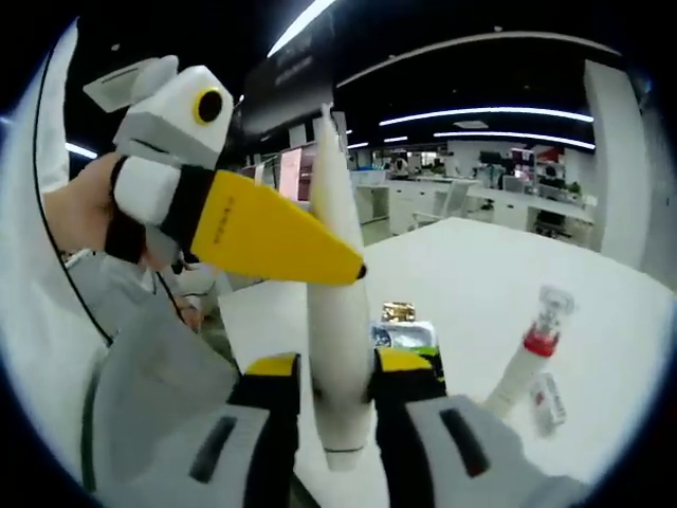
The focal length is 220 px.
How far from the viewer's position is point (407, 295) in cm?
45.1

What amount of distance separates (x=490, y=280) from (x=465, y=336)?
0.745 ft

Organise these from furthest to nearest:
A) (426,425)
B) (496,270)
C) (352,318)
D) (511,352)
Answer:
(496,270) → (511,352) → (352,318) → (426,425)

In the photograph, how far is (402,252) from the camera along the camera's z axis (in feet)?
2.248

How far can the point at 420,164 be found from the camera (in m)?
4.848

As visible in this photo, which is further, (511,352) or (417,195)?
(417,195)

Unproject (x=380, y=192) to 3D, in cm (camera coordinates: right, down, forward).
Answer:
(79.0, -109.6, 385.9)

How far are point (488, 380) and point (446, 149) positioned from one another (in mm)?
6054

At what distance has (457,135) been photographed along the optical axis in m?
4.477

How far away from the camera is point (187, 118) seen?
0.091 metres

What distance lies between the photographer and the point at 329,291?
0.077m

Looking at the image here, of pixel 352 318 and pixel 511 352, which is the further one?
pixel 511 352

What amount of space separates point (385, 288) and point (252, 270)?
1.490ft

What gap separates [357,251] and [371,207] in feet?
13.047

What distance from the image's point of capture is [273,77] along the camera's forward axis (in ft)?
1.922

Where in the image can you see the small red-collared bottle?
(529,355)

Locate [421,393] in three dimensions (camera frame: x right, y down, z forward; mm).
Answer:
(33, 55, 69)

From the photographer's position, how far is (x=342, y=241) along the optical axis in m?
0.070
